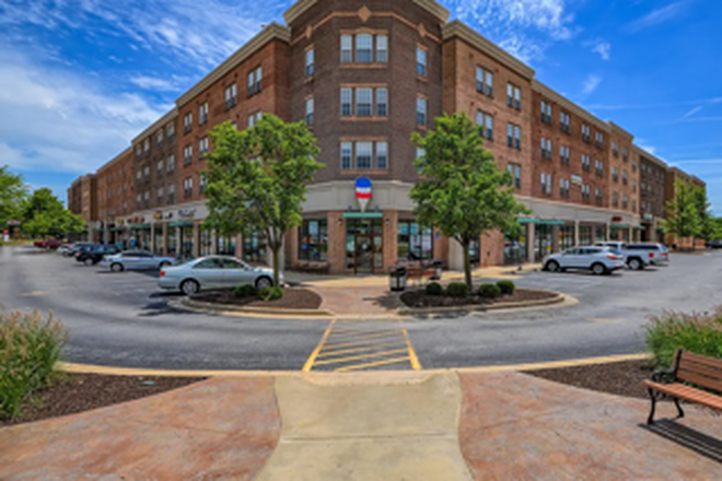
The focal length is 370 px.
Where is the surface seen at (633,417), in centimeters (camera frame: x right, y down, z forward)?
(348, 225, 466)

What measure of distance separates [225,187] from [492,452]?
38.6 ft

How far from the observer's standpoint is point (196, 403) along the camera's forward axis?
5.16 m

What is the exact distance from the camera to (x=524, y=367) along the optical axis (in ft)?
21.9

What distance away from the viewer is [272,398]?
5344mm

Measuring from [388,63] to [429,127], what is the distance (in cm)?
503

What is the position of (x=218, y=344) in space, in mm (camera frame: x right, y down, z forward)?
(-3314, 2425, 8492)

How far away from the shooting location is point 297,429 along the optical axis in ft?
14.6

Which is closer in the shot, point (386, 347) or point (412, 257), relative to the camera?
point (386, 347)

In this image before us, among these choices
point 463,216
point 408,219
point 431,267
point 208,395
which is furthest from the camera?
point 408,219

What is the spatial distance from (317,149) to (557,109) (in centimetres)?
3275

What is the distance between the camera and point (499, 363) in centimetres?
706

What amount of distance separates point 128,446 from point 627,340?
32.9 ft

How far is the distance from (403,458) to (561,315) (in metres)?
9.95

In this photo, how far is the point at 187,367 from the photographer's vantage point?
22.8 feet

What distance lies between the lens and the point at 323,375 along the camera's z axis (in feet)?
21.1

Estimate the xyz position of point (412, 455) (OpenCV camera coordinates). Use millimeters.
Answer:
(554, 2291, 3898)

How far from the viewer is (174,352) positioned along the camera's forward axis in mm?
7957

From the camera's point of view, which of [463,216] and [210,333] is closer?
[210,333]

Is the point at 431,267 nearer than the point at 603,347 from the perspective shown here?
No

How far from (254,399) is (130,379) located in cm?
250

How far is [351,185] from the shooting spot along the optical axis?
2312 centimetres

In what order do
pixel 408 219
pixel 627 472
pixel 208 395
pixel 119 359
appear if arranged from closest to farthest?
pixel 627 472 < pixel 208 395 < pixel 119 359 < pixel 408 219
